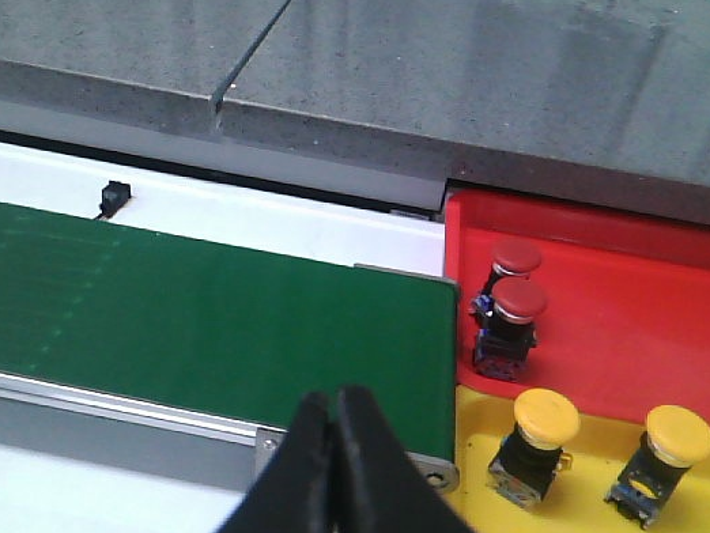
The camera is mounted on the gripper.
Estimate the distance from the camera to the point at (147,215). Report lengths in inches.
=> 24.1 inches.
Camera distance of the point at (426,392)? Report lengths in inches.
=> 15.9 inches.
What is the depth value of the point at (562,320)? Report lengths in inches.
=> 22.3 inches.
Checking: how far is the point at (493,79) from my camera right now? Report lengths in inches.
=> 28.1 inches.
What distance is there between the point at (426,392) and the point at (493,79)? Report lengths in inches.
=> 16.7 inches.
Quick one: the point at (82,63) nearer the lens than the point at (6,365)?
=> No.
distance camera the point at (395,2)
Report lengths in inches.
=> 34.3 inches.
